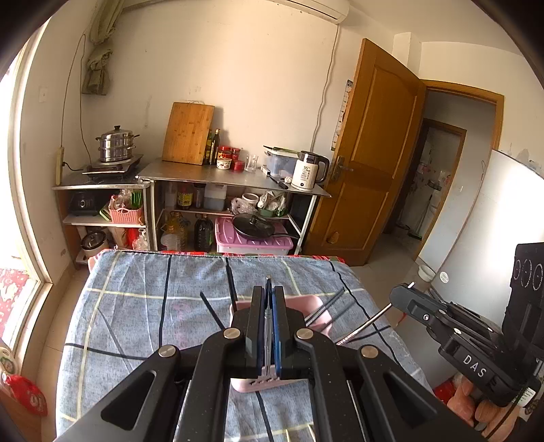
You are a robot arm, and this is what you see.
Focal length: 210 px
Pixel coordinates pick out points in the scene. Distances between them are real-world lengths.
The vector from point column 317, row 365 to point column 166, row 89 has a length of 64.8 inches.
The real-world distance between point column 395, row 91 and point column 293, row 357 is approximately 70.9 inches.
The distance from the camera to point column 317, row 365 is 2.4 inches.
Seen from the camera, point column 389, row 186 lies at a depth of 61.1 inches.
Point column 166, row 89 has a depth from the camera of 41.4 inches.
